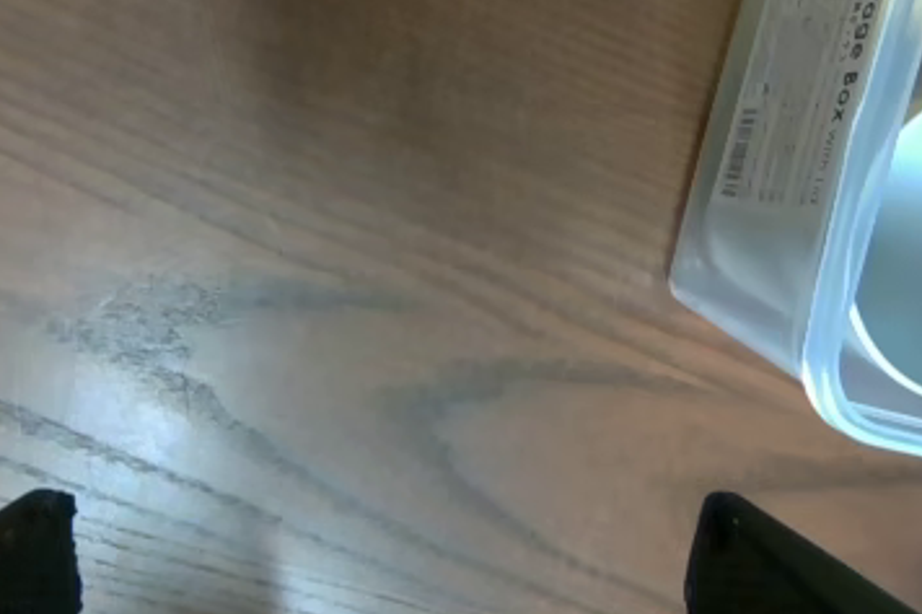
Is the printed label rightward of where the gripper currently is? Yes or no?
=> Yes.
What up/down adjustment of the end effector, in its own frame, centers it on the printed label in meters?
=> up by 0.022
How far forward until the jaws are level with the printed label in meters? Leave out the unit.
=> 0.134
